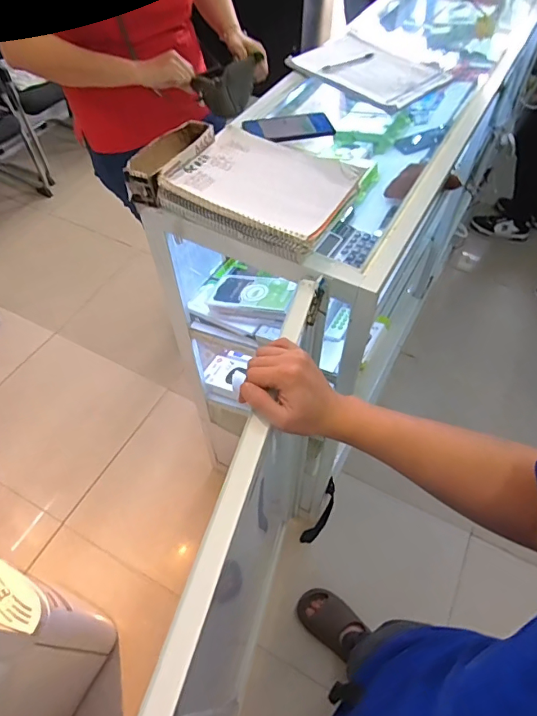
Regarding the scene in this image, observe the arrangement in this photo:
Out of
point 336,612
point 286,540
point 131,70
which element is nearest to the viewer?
point 131,70

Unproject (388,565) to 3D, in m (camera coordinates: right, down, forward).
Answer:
(0.357, 0.621, 1.344)

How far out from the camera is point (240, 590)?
4.036 feet

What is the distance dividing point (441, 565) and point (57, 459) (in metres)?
1.333

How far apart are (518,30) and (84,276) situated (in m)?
2.022

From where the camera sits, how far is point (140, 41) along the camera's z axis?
1.085 metres

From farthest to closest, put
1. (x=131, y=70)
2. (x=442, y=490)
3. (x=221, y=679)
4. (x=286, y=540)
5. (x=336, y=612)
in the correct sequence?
1. (x=286, y=540)
2. (x=336, y=612)
3. (x=221, y=679)
4. (x=131, y=70)
5. (x=442, y=490)

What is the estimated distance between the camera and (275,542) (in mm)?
1322

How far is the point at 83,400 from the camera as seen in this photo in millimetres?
1799

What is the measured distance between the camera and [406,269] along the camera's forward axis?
4.610 feet

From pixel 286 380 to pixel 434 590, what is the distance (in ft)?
3.651

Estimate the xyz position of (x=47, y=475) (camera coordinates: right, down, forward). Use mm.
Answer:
(-787, 420, 1603)

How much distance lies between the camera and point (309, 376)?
0.505 meters

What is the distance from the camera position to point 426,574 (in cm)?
129.1

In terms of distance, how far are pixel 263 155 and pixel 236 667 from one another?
1.228 meters

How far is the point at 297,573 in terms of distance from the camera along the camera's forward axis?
1.413 meters

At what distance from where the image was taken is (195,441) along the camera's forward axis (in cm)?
169.8

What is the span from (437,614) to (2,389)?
5.717 ft

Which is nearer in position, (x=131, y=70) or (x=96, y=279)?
(x=131, y=70)

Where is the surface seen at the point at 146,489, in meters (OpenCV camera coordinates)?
(-0.433, 0.467, 1.597)

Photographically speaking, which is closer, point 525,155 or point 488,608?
point 488,608

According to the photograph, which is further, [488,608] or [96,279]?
[96,279]

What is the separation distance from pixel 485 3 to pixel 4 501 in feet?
7.846
